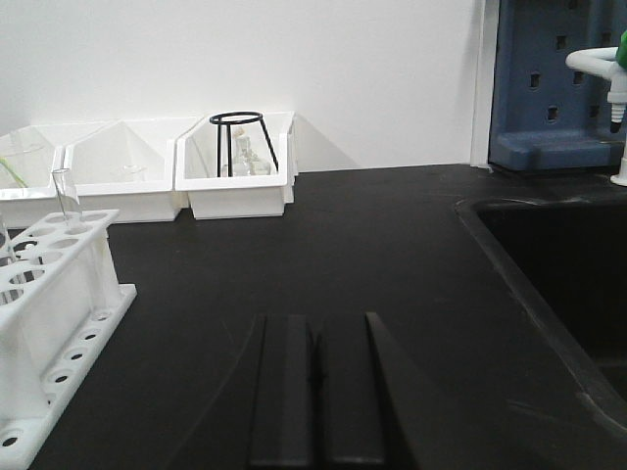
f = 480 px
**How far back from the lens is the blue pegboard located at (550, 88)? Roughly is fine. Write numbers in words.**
eighty centimetres

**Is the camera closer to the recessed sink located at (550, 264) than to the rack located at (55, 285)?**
no

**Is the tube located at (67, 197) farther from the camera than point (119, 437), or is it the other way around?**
the tube located at (67, 197)

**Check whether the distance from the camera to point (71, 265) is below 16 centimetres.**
no

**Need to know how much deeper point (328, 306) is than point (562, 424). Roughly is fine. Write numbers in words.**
fifteen centimetres

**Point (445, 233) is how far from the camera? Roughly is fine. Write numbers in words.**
sixty-one centimetres

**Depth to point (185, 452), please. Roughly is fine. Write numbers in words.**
seven centimetres

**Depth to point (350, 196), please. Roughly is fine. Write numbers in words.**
seventy-five centimetres

